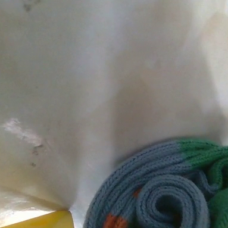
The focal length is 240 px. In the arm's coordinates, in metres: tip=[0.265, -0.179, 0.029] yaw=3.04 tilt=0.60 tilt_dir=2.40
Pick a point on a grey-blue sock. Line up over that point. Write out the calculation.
Grey-blue sock: pixel (158, 219)
Where the gripper would land: (132, 192)
Gap right in the picture ≈ -0.001 m
Gap up in the picture ≈ 0.015 m (measured parallel to the ground, though from here the point appears below the landing spot)
Picture right, in the arm's axes = (cos(yaw), sin(yaw)) = (cos(3.04), sin(3.04)) = (-0.995, 0.101)
Picture up, in the arm's axes = (-sin(yaw), cos(yaw)) = (-0.101, -0.995)
Move = gap right × picture right + gap up × picture up = -0.001 × (-0.995, 0.101) + 0.015 × (-0.101, -0.995) = (-0.001, -0.015) m
New position = tip + move = (0.265, -0.179) + (-0.001, -0.015) = (0.264, -0.194) m
Length of the move = √((-0.001)² + (-0.015)²) = 0.015 m
Lined up before moving (within 0.02 m)? 0.015 < 0.02, so yes
